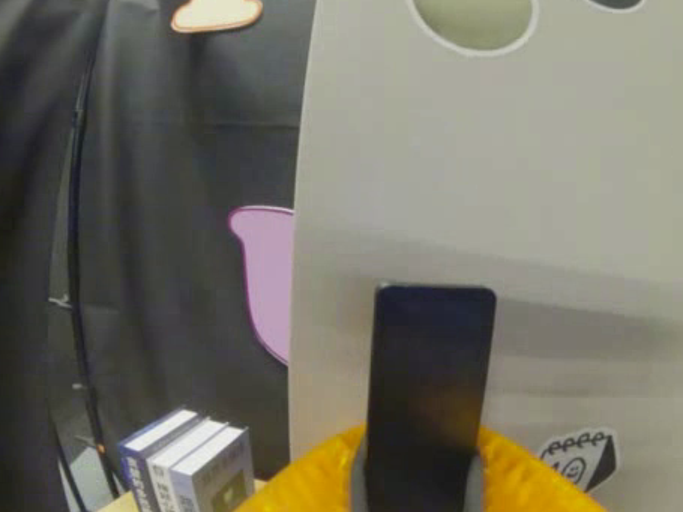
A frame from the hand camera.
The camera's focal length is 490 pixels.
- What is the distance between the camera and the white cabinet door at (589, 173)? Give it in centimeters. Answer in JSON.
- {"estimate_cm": 14.8}
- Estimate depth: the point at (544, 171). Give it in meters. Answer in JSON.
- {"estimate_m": 0.149}
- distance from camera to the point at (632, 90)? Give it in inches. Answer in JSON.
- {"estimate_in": 5.6}
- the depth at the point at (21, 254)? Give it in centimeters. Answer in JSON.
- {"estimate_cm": 70.0}
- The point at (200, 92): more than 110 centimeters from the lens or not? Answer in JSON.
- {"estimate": false}
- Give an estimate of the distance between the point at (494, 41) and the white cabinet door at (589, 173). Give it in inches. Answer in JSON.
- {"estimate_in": 2.4}
